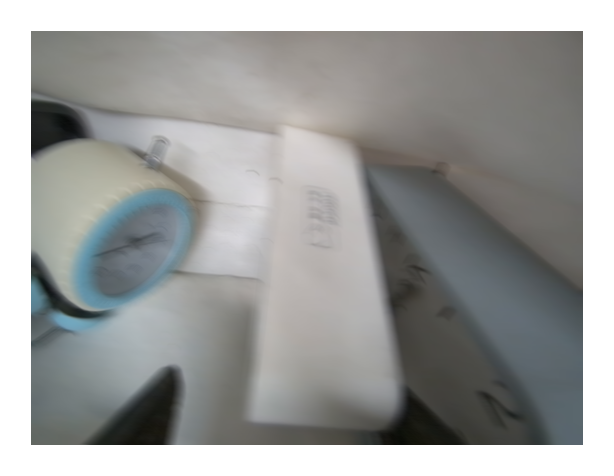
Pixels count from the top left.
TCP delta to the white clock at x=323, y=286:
right: 0.7 inches, up: 1.5 inches, forward: 0.2 inches
